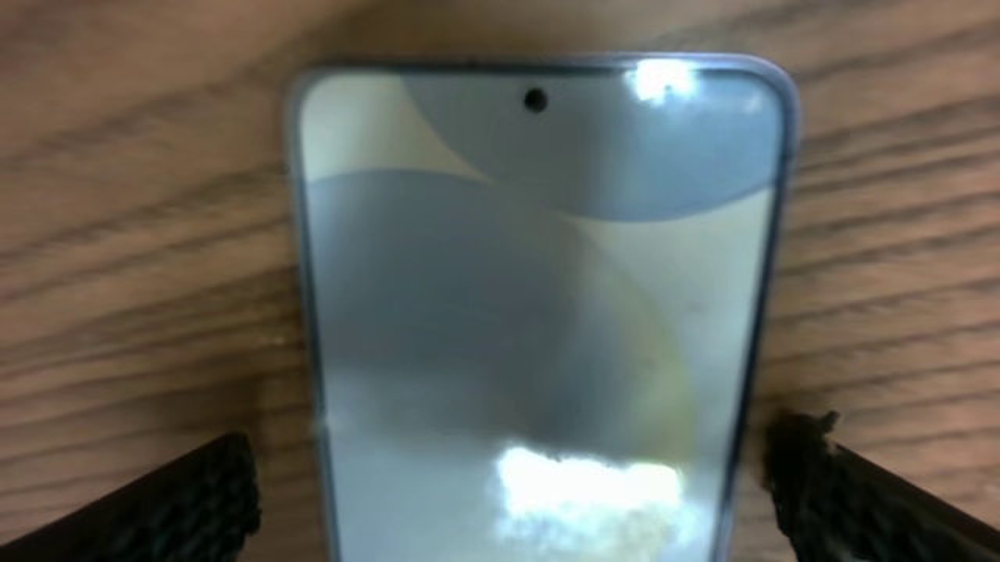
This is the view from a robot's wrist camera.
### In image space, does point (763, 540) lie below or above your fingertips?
Below.

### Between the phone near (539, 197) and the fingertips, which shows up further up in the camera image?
The phone near (539, 197).

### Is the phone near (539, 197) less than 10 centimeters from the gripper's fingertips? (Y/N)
Y.

